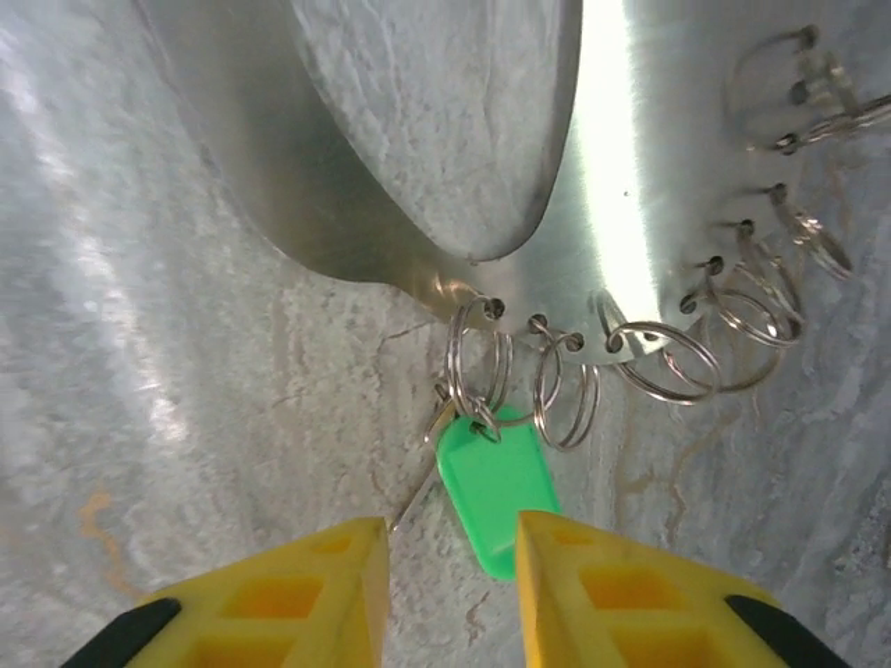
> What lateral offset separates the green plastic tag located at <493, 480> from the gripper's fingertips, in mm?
Right: 9 millimeters
